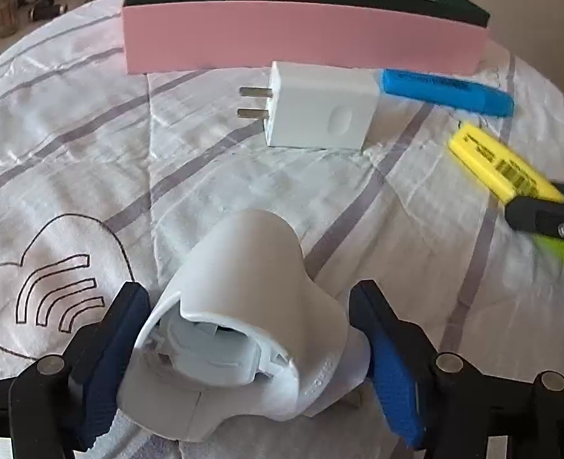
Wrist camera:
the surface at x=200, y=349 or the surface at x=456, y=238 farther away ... the surface at x=456, y=238
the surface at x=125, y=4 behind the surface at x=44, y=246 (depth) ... 54 mm
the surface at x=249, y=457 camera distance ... 90 mm
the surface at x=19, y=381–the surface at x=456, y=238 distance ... 162 mm
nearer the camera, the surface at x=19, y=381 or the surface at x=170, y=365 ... the surface at x=19, y=381
